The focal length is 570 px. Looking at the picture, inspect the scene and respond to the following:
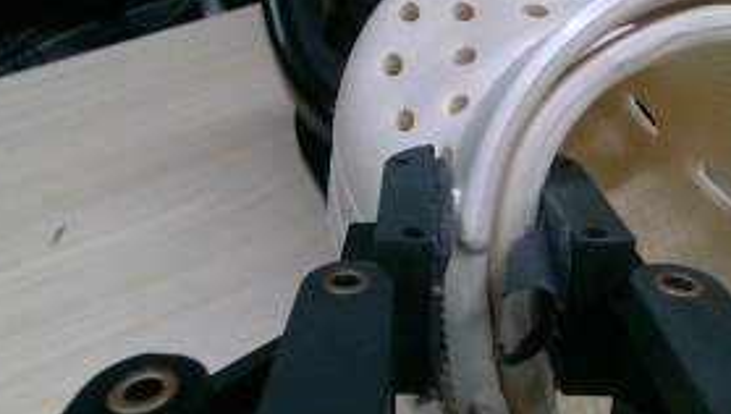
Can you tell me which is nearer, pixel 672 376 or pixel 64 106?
pixel 672 376

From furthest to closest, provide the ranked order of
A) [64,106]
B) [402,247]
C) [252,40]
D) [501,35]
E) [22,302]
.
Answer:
1. [252,40]
2. [64,106]
3. [22,302]
4. [501,35]
5. [402,247]

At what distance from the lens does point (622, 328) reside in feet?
0.240

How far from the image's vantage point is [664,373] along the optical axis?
0.060 metres

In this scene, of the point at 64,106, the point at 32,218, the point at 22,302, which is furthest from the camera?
the point at 64,106

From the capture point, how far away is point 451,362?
0.085 m

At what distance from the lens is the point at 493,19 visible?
148 mm

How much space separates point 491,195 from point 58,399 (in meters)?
0.291

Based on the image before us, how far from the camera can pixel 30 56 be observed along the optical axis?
1641 millimetres

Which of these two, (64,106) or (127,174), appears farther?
(64,106)

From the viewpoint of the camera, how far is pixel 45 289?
351mm

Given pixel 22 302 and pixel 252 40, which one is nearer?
pixel 22 302

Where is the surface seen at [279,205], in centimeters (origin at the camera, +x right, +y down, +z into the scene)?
(-5.4, -0.1, 37.3)

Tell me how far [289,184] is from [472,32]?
0.826ft

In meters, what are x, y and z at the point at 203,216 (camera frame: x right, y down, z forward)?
(-0.101, 0.005, 0.374)

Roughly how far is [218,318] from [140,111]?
8.42 inches

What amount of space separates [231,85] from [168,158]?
88 millimetres

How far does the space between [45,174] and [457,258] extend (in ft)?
1.341

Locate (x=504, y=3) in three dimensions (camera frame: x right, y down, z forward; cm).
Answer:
(3.9, -5.7, 15.3)

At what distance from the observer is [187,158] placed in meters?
0.414

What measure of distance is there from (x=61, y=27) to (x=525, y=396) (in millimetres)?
1981

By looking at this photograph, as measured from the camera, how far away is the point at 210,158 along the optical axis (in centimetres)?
41.1

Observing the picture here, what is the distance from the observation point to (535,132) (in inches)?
3.38
